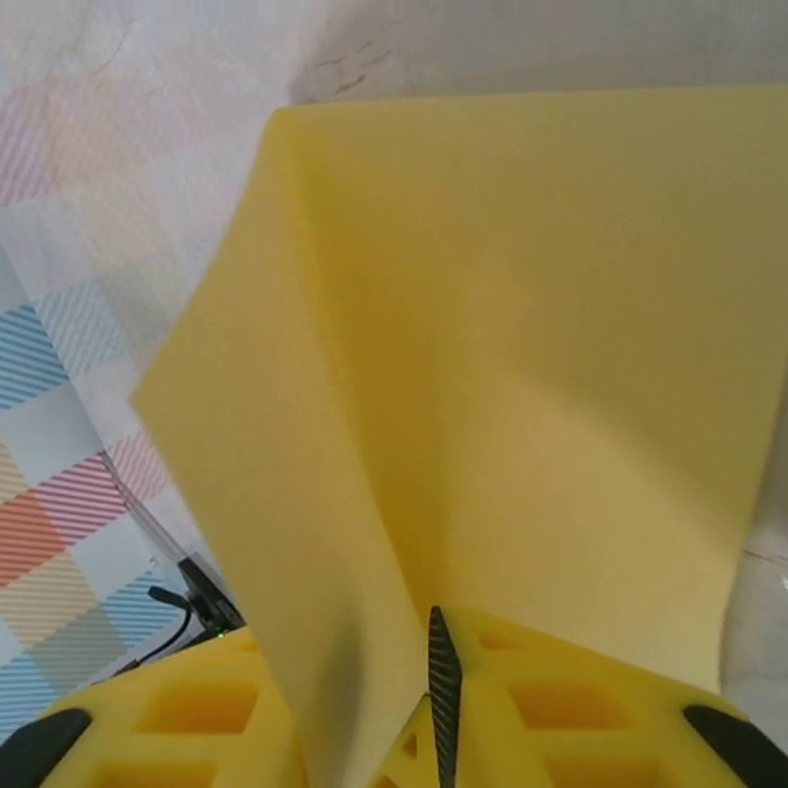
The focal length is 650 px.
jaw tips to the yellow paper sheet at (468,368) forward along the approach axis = 4.2 centimeters.
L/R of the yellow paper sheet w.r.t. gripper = Right.
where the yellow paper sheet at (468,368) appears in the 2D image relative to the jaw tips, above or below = Above.
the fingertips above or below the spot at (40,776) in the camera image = Above.
